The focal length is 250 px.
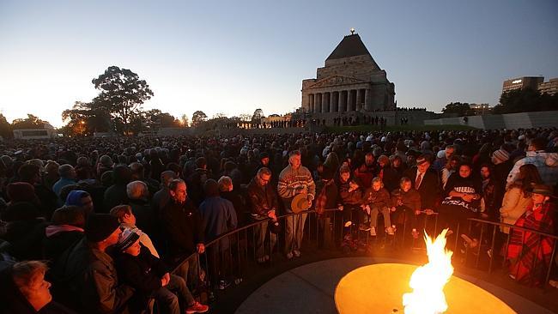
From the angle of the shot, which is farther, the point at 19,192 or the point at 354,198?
the point at 354,198

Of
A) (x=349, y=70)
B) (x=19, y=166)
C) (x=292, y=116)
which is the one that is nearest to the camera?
(x=19, y=166)

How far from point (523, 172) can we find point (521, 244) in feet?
4.21

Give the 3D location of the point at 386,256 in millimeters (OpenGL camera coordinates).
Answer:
(2259, -2097, -5285)

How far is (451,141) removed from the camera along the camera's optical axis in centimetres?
1263

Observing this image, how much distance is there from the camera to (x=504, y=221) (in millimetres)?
4730

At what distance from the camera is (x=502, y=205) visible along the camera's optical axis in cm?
470

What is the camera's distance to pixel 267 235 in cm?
581

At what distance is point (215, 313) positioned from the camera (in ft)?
12.2

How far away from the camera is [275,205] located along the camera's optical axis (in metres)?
5.21

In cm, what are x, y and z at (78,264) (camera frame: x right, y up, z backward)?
(-193, -104, -242)

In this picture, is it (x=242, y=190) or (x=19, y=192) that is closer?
(x=19, y=192)

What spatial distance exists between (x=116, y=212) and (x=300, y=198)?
3286mm

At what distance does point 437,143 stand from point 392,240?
9661 millimetres

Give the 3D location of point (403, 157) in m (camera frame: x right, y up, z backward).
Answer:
(3.85, -0.01, -7.77)

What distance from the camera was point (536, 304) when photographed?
12.5 feet

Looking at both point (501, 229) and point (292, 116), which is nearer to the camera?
point (501, 229)

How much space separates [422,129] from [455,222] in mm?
31998

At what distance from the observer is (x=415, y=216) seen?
548cm

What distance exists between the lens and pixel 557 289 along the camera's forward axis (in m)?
4.14

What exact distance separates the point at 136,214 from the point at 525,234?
650 cm

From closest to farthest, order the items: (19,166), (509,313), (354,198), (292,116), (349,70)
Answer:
(509,313) → (354,198) → (19,166) → (292,116) → (349,70)

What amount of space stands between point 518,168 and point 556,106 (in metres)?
55.2
